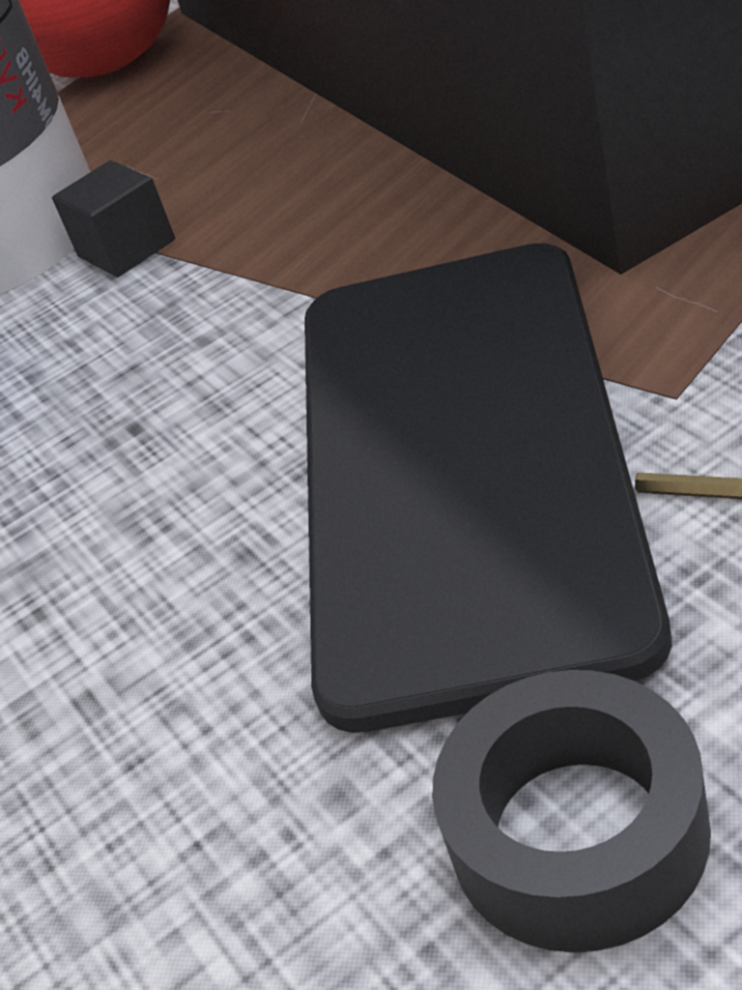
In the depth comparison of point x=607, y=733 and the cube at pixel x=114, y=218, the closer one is point x=607, y=733.
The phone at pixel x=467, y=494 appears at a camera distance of 33.8 cm.
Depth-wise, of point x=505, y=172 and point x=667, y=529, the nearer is point x=667, y=529.
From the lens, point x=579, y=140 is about 38.3 cm away.
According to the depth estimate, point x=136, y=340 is 43.7 cm from the camera.
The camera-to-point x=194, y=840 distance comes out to 29.5 cm.
